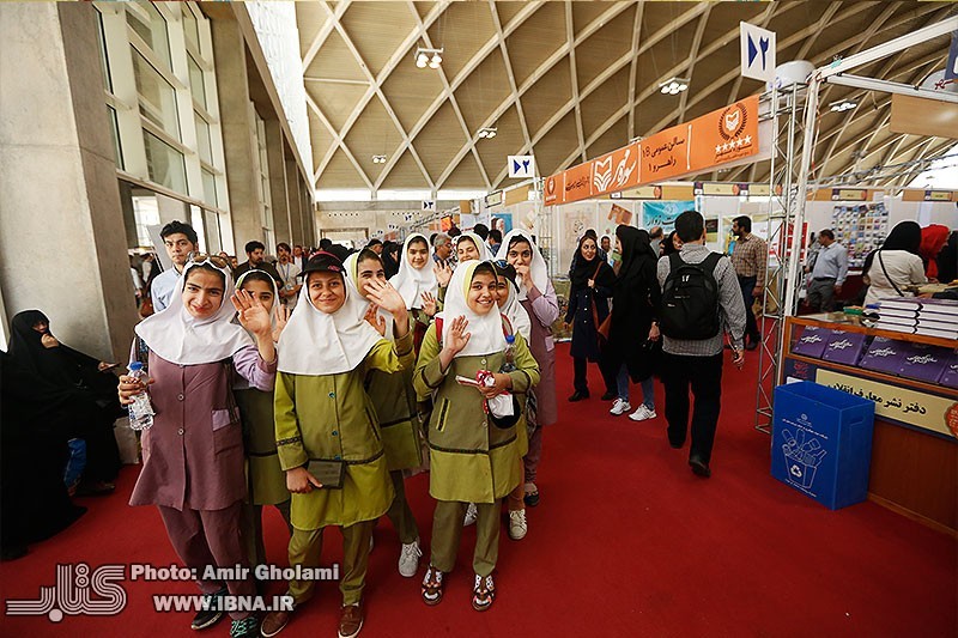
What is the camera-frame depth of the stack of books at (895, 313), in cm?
276.2
